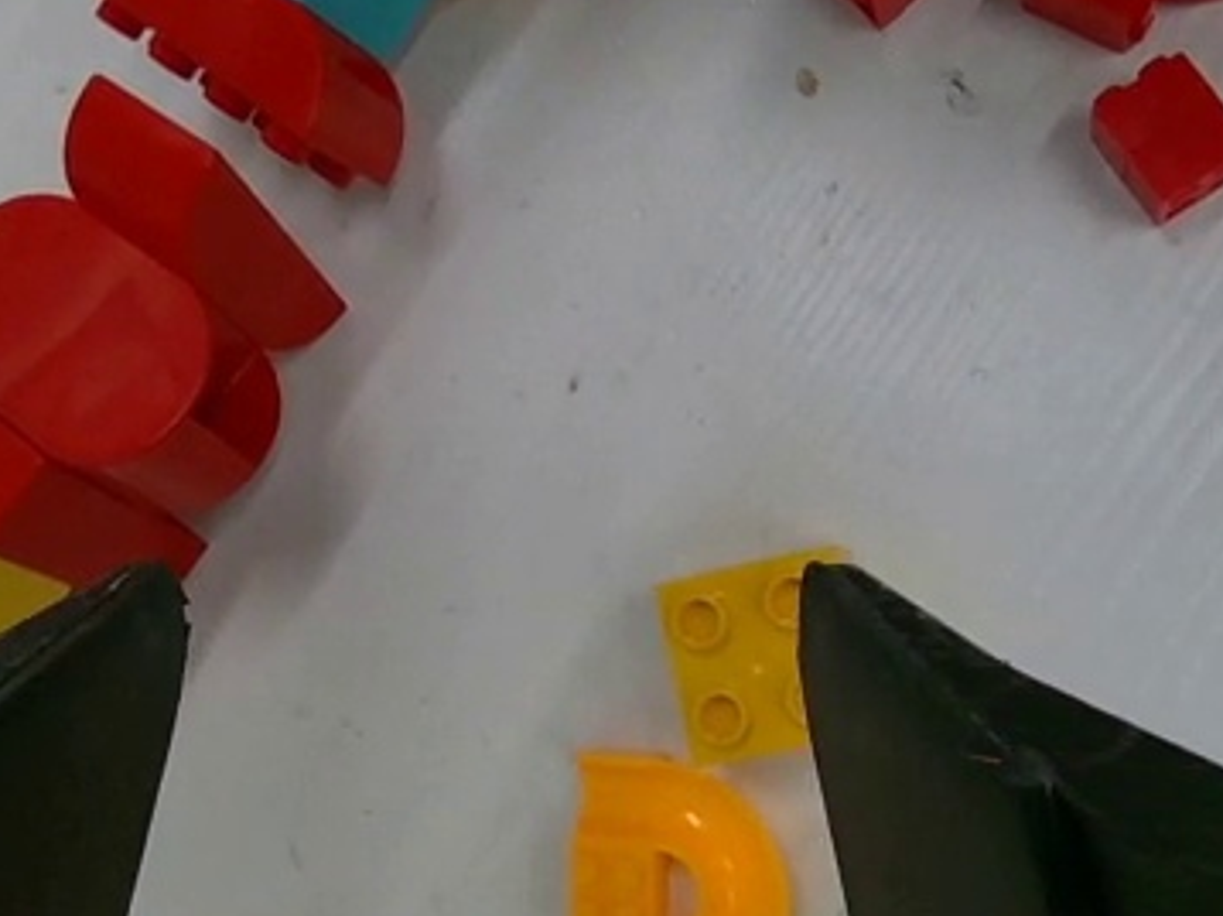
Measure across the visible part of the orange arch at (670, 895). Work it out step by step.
Physical size ~ 3.9 cm
Opposite edges: (572, 895), (794, 895)
Apparent size = 794 - 572 = 222 px
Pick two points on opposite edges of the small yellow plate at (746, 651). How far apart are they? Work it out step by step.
Physical size ~ 3.1 cm
Opposite edges: (746, 565), (785, 752)
Apparent size = sqrt((785 - 746)**2 + (752 - 565)**2) = 191 px
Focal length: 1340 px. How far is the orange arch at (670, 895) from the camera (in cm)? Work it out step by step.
Depth = focal length * physical size / apparent size = 1340 * 3.9 / 222 = 23.5 cm
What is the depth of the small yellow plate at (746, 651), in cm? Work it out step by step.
Depth = focal length * physical size / apparent size = 1340 * 3.1 / 191 = 21.7 cm
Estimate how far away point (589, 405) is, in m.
0.26
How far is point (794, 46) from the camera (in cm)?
24.7
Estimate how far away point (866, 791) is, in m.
0.12
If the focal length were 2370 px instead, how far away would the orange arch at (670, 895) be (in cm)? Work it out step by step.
Depth = focal length * physical size / apparent size = 2370 * 3.9 / 222 = 41.6 cm
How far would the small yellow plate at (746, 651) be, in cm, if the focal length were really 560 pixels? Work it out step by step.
Depth = focal length * physical size / apparent size = 560 * 3.1 / 191 = 9.1 cm
